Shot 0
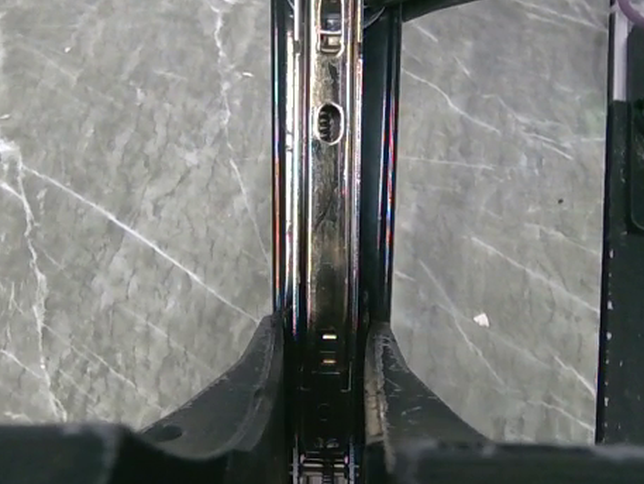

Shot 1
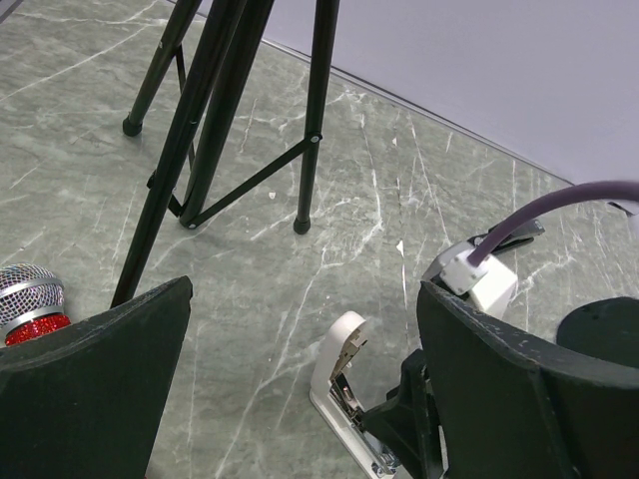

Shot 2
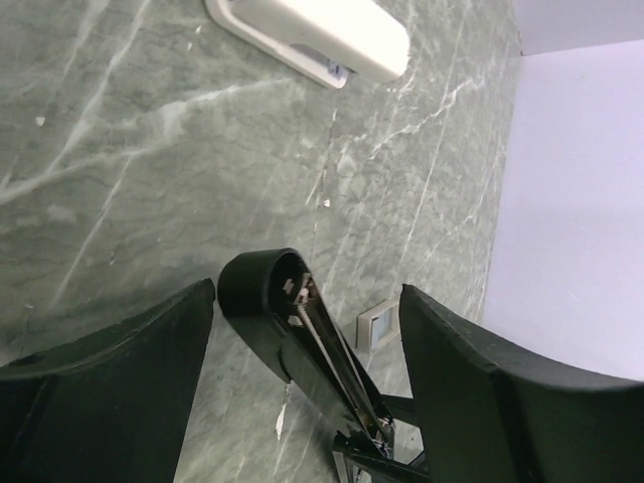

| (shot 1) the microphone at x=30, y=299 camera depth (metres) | 0.265 |
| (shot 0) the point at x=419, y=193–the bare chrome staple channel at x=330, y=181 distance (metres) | 0.268 |
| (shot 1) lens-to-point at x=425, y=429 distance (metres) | 0.255 |
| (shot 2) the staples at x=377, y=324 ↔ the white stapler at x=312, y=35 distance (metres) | 0.218 |
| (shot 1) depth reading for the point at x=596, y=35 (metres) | 0.576 |
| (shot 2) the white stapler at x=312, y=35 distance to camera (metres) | 0.173 |
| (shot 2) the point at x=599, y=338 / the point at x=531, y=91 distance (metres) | 0.490 |
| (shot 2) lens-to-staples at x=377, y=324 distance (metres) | 0.316 |
